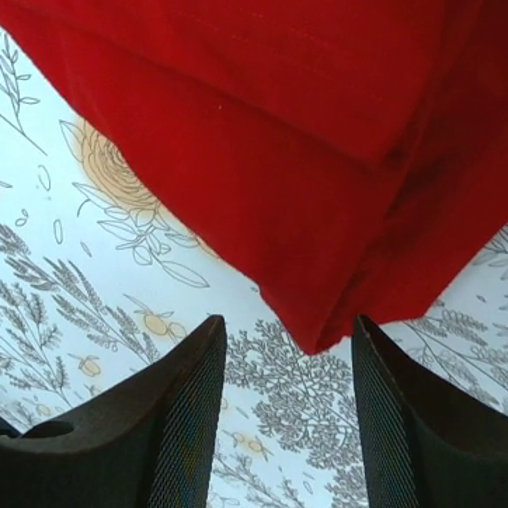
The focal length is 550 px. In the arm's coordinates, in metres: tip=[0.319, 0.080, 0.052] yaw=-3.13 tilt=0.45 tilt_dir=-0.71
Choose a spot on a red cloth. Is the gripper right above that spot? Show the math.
Red cloth: at (343, 91)
Going straight down, the gripper lands at: (308, 289)
Offset right in the image ≈ 0.008 m
Offset up in the image ≈ 0.060 m
Image right, in the arm's axes = (cos(yaw), sin(yaw)) = (cos(-3.13), sin(-3.13)) = (-1.000, -0.012)
Image up, in the arm's axes = (-sin(yaw), cos(yaw)) = (0.012, -1.000)
Move = offset right × image right + offset up × image up = 0.008 × (-1.000, -0.012) + 0.060 × (0.012, -1.000) = (-0.007, -0.060) m
Goal = tip + move = (0.319, 0.080) + (-0.007, -0.060) = (0.312, 0.020) m
Length of the move = √((-0.007)² + (-0.060)²) = 0.060 m
Lined up (within 0.02 m)? 0.060 ≥ 0.02, so no
